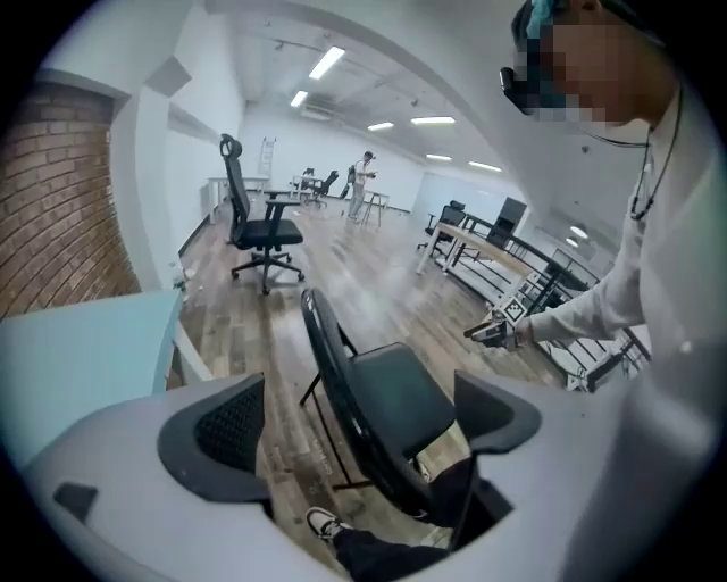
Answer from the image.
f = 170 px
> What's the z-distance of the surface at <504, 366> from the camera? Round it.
About 1.32 m from the camera.
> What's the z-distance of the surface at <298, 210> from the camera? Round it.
About 3.87 m from the camera.
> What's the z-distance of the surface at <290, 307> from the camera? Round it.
About 1.32 m from the camera.
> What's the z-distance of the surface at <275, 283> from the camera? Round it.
About 1.50 m from the camera.
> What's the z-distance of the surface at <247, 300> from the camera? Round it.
About 1.24 m from the camera.
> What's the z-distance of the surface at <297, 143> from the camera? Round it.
About 4.76 m from the camera.
